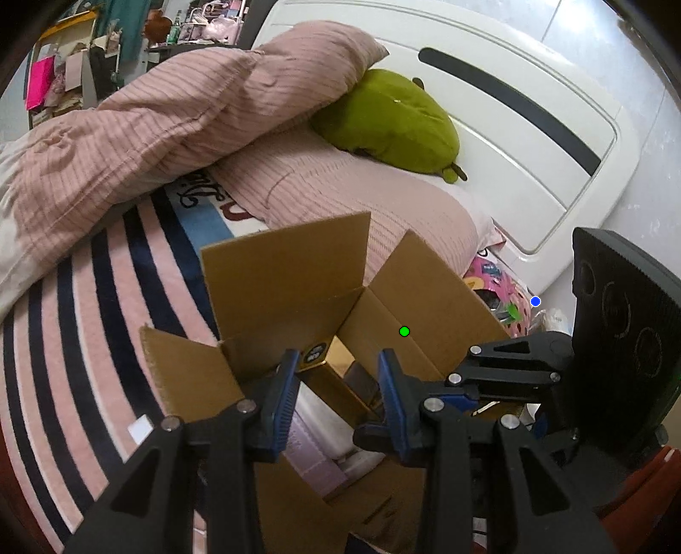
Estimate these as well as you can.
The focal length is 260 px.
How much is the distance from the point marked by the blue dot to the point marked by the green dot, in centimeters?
53.0

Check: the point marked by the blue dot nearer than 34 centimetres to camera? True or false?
false

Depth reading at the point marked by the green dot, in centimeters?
21.7

